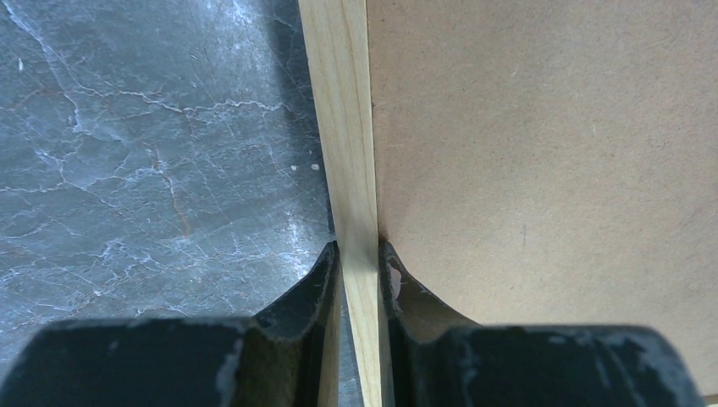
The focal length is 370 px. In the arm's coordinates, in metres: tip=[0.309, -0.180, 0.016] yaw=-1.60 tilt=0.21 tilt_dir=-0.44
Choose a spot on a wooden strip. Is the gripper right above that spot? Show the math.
Wooden strip: at (355, 201)
Spot straight below the gripper: (360, 250)
Error right in the image: about -0.002 m
Error up in the image: about 0.027 m
Image right, in the arm's axes = (cos(yaw), sin(yaw)) = (cos(-1.60), sin(-1.60)) = (-0.029, -1.000)
Image up, in the arm's axes = (-sin(yaw), cos(yaw)) = (1.000, -0.029)
Move = error right * image right + error up * image up = -0.002 * (-0.029, -1.000) + 0.027 * (1.000, -0.029) = (0.027, 0.001) m
Target = tip + move = (0.309, -0.180) + (0.027, 0.001) = (0.336, -0.179) m
Distance to move = sqrt(0.027^2 + 0.001^2) = 0.027 m
Lined up (within 0.02 m)? 0.027 >= 0.02, so no
